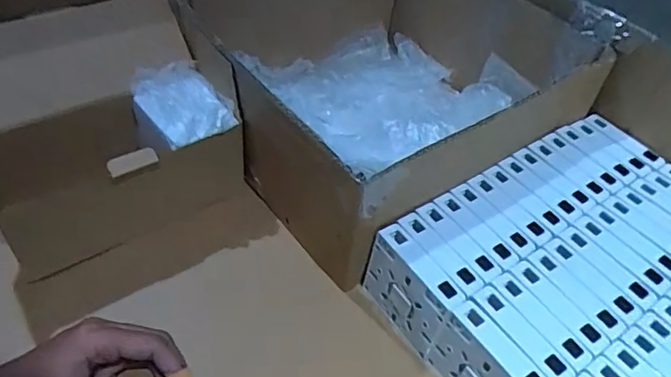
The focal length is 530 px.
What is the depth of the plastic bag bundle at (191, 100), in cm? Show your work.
Edge pixels: (140, 133), (229, 101)
True span ≈ 8.8 cm
Apparent span = √((229 − 140)² + (133 − 101)²) = 95 px
Distance from the camera = focal length × true span / apparent span = 530 × 8.8 / 95 = 49.1 cm
